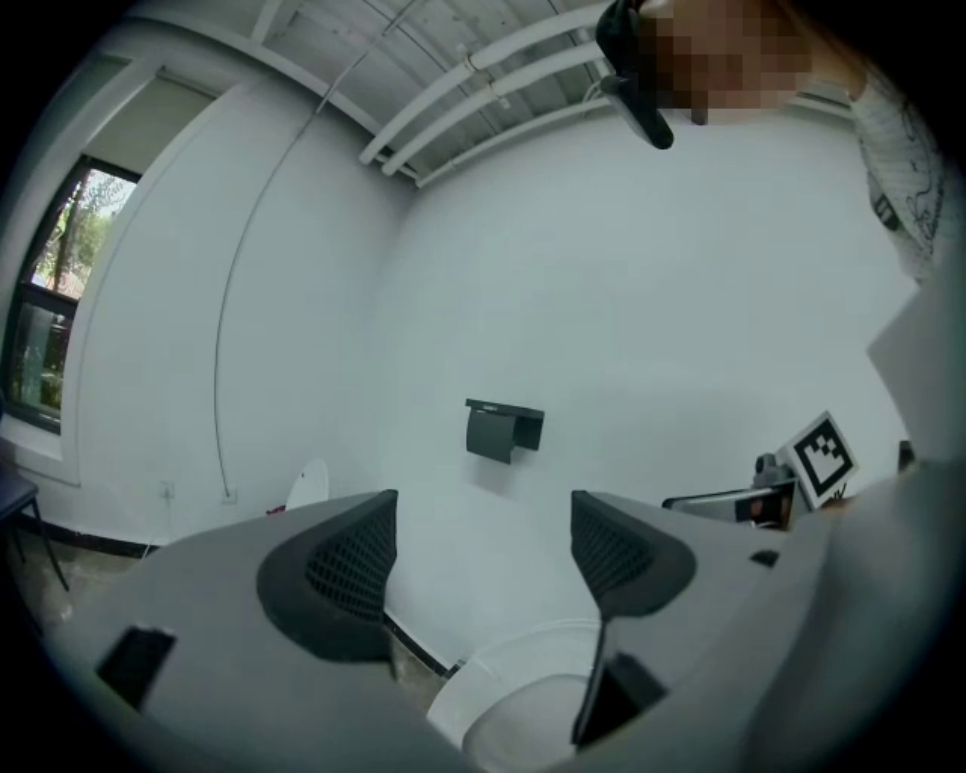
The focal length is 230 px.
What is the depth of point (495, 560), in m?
0.53
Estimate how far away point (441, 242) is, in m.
1.04
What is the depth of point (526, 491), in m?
0.54
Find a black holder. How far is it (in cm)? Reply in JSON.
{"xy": [503, 429], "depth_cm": 50.1}
